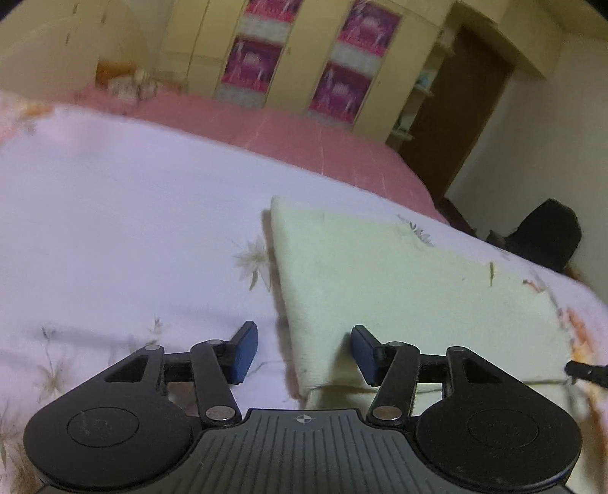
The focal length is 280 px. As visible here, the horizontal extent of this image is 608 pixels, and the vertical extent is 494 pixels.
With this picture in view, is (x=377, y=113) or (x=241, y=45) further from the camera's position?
(x=377, y=113)

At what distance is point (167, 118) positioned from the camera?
3.349ft

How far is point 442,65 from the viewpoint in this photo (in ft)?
6.907

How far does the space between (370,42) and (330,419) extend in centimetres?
243.3

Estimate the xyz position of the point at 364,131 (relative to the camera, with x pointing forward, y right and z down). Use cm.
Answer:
(217.6, 48.1, -114.1)

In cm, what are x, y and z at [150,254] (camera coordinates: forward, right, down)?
(14.0, -8.6, -0.7)

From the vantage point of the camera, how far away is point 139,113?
990 mm

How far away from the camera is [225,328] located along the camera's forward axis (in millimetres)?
128

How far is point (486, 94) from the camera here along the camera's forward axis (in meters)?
2.279

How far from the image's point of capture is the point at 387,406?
63 millimetres

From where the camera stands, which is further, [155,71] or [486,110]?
[486,110]

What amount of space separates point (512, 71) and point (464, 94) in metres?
0.829

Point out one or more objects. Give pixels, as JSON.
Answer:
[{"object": "folded cloth", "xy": [399, 289]}]

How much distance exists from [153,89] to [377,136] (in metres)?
1.781

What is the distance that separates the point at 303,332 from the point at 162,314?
0.067 meters

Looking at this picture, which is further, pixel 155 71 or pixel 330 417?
pixel 155 71

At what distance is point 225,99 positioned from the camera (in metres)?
1.914

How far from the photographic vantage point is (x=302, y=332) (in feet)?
0.438
